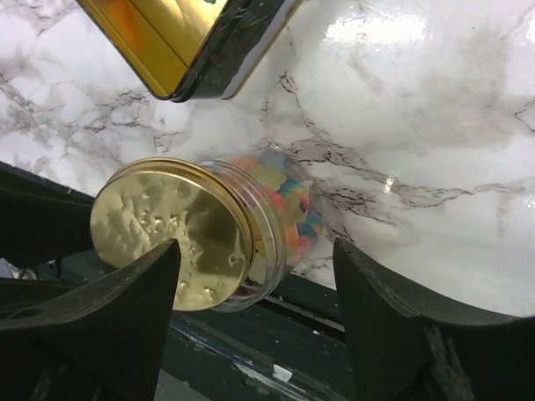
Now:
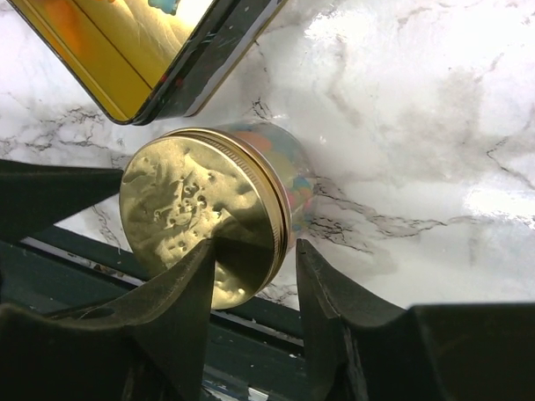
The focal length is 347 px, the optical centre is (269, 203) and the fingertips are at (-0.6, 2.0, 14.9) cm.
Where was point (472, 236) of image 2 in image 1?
[501, 206]
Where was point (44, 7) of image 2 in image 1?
[106, 7]
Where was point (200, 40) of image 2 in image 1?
[231, 15]
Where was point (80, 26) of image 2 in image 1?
[134, 22]
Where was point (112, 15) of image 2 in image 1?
[161, 10]
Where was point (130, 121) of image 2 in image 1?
[170, 97]
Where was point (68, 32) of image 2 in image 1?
[124, 26]
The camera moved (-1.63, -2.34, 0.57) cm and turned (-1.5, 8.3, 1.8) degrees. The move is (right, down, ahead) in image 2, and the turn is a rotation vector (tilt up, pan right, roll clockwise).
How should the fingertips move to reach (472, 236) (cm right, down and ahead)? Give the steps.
In image 1: (501, 206)
Lens distortion: small
Without the rotation = (501, 206) rotated by (1.5, -8.3, -1.8) degrees = (434, 191)
Disparity in y = 191 - 236 = -45 px
Pixels from centre = 191 - 203 = -12 px
Depth = (focal length · move down - pixels from centre · move ahead) / disparity = (347 · (-2.34) - (-12) · 0.57) / (-45) = (-811.98 - (-6.84)) / (-45) = -805.14 / (-45) = 17.9 cm
Right of the camera ≈ 10.6 cm
Down from the camera ≈ 1.8 cm
From the fingertips = (right, down, depth) - fingertips = (10.6, 1.8, 17.9) - (-0.6, 2.0, 14.9) = (11.2, -0.2, 3.0) cm
Between the fingers? no
